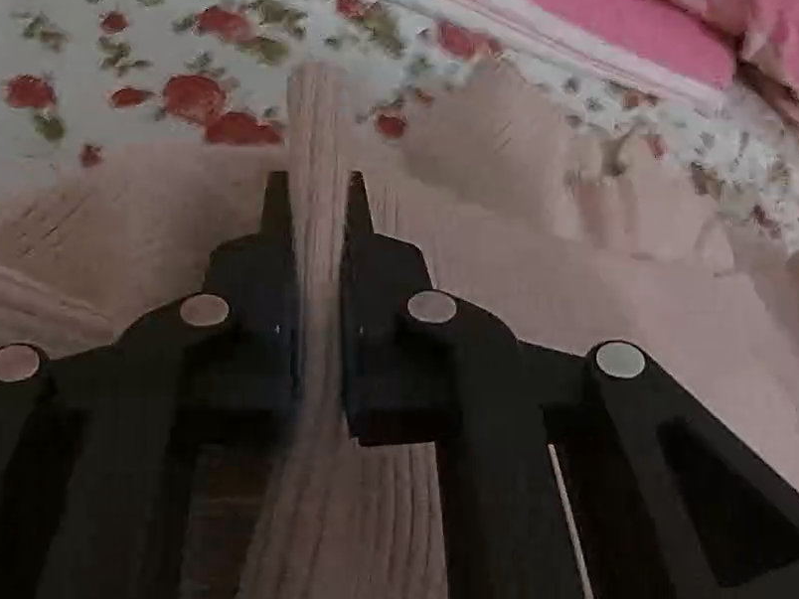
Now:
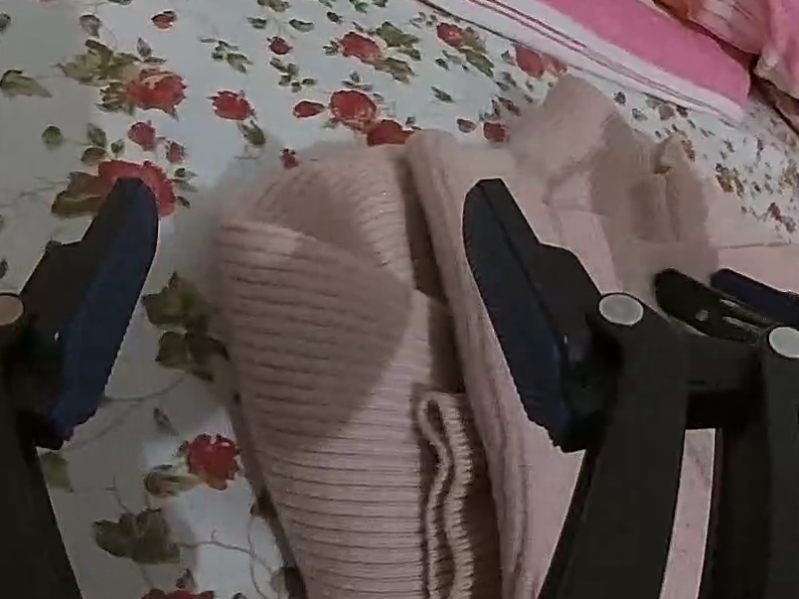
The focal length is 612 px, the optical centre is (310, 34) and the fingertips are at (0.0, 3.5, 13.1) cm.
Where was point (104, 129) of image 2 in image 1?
out of view
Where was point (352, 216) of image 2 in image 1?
[132, 231]
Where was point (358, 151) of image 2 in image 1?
[181, 149]
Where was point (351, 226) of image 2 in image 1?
[128, 246]
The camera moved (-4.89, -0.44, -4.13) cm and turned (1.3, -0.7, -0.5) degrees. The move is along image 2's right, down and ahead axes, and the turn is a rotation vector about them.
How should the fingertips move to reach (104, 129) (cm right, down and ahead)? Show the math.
Same point in image 1: out of view, so can't triangulate
Depth by eye ≈ 16.3 cm
Right of the camera ≈ -5.8 cm
Down from the camera ≈ 2.7 cm
From the fingertips = (right, down, depth) - fingertips = (-5.8, 2.7, 16.3) - (0.0, 3.5, 13.1) = (-5.8, -0.8, 3.2) cm
Is that point where the fingertips would close? no
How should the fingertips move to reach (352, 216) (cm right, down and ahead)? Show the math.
Same point in image 1: (132, 231)
Lens distortion: significant, but it mostly cancels in the depth
With the camera's turn undone = (132, 231) rotated by (-1.3, 0.7, 0.5) degrees = (137, 244)
Parallax in x = 137 - 352 = -215 px
Pixels from centre = 137 - 310 = -173 px
Depth = (focal length · move right - pixels from centre · move ahead) / parallax = (612 · (-4.89) - (-173) · (-4.13)) / (-215) = (-2992.68 - 714.49) / (-215) = -3707.17 / (-215) = 17.2 cm
Right of the camera ≈ 1.2 cm
Down from the camera ≈ 5.3 cm
From the fingertips = (right, down, depth) - fingertips = (1.2, 5.3, 17.2) - (0.0, 3.5, 13.1) = (1.2, 1.8, 4.1) cm
Is that point where the fingertips would close? no
